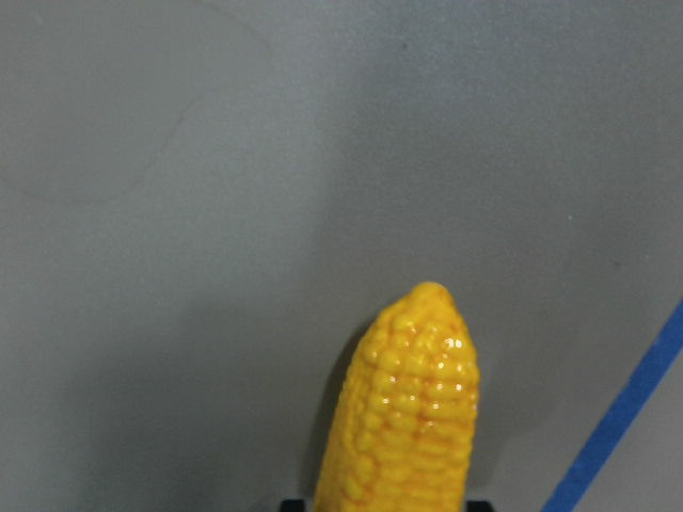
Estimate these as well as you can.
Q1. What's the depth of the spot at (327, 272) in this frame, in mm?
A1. 154 mm.

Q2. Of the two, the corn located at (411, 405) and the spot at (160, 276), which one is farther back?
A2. The spot at (160, 276).

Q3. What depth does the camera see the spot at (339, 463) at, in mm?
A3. 132 mm.

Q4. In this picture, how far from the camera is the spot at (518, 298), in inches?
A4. 6.2 in.

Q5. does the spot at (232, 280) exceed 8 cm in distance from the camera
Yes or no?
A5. Yes.

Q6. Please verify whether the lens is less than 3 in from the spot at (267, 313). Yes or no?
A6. No.

